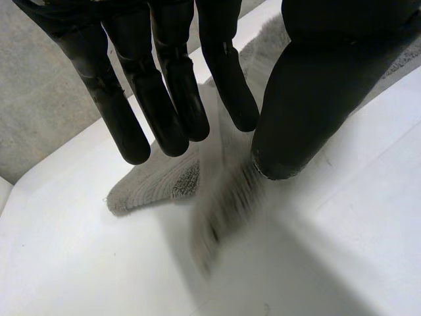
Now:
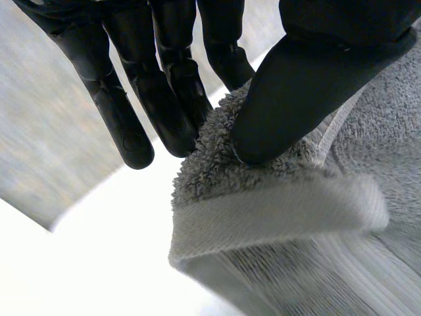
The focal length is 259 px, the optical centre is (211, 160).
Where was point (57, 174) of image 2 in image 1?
[21, 117]
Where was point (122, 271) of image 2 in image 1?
[63, 236]
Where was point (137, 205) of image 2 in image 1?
[105, 156]
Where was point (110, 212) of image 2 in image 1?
[74, 164]
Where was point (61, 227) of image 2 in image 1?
[24, 181]
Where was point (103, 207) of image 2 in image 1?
[70, 159]
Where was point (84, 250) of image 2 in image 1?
[34, 207]
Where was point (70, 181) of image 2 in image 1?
[38, 128]
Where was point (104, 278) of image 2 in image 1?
[41, 243]
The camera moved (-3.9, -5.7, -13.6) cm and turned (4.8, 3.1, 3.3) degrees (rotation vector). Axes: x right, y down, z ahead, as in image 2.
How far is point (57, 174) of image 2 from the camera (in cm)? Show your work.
Match in image 1: (21, 117)
Lens distortion: small
Without the rotation = (21, 117) rotated by (-4.8, -3.1, -3.3) degrees = (-1, 149)
Parallax in x = -1 - 57 = -58 px
Pixels from centre = -1 - 211 = -212 px
Depth = (focal length * move right - pixels from centre * move ahead) / parallax = (259 * (-3.9) - (-212) * (-13.6)) / (-58) = (-1010.1 - 2883.2) / (-58) = -3893.3 / (-58) = 67.1 cm
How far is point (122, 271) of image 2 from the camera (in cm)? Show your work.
Match in image 1: (63, 236)
Lens distortion: small
Without the rotation = (63, 236) rotated by (-4.8, -3.1, -3.3) degrees = (44, 273)
Parallax in x = 44 - 122 = -78 px
Pixels from centre = 44 - 211 = -167 px
Depth = (focal length * move right - pixels from centre * move ahead) / parallax = (259 * (-3.9) - (-167) * (-13.6)) / (-78) = (-1010.1 - 2271.2) / (-78) = -3281.3 / (-78) = 42.1 cm
